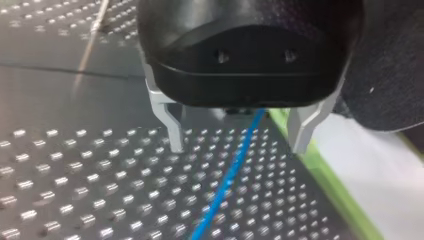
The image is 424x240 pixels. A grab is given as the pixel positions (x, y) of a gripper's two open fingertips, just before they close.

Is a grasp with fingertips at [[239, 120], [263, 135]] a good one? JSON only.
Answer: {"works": true}

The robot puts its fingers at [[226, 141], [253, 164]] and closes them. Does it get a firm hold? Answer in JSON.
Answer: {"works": true}

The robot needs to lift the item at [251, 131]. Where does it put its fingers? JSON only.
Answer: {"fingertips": [[233, 136], [254, 151]]}

